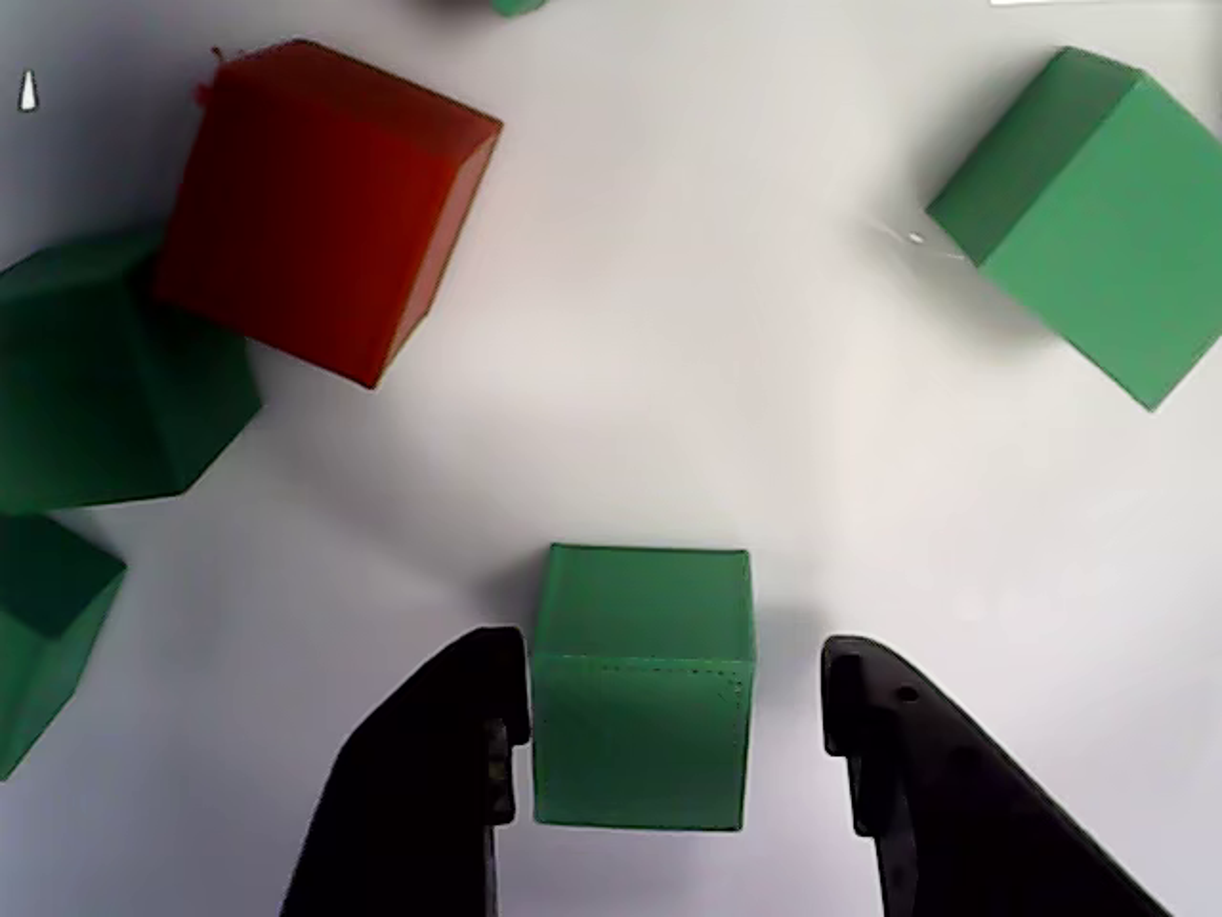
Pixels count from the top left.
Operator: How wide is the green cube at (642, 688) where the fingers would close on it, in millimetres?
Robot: 21 millimetres
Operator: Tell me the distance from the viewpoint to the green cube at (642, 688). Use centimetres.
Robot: 9.6 centimetres
